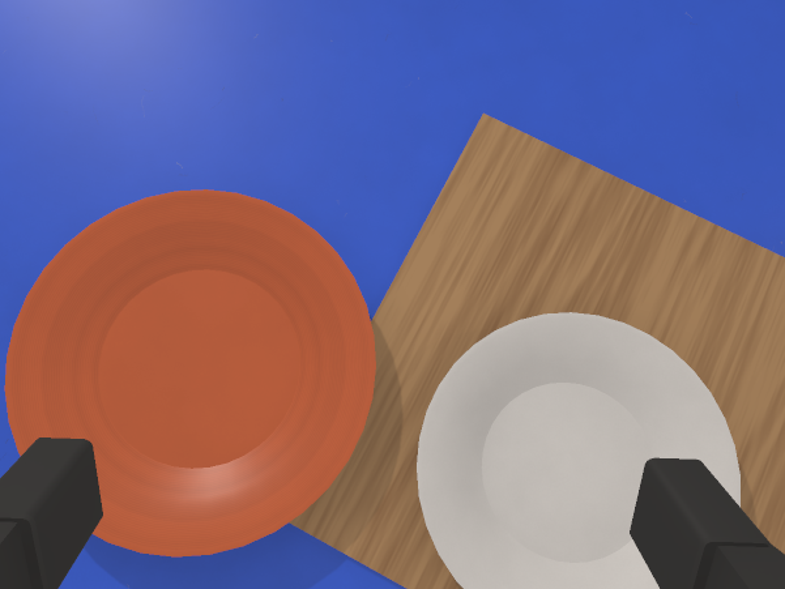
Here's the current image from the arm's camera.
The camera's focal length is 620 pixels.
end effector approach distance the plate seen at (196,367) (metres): 0.210
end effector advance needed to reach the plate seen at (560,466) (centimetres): 18.6
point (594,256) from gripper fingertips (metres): 0.288
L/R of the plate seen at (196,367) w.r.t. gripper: left
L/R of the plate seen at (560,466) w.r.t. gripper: right
